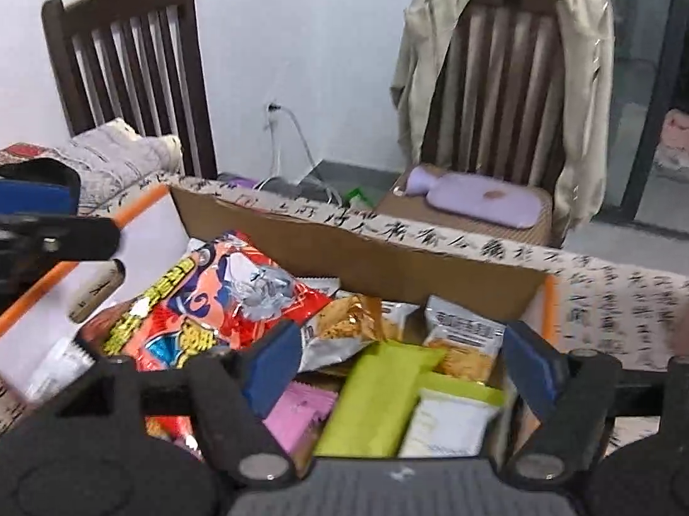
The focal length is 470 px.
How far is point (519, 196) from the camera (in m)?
1.055
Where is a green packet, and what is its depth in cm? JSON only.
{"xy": [369, 419], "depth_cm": 24.5}
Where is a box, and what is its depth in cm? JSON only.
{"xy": [158, 223], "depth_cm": 36.0}
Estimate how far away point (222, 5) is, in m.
1.101
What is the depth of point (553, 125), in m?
1.074
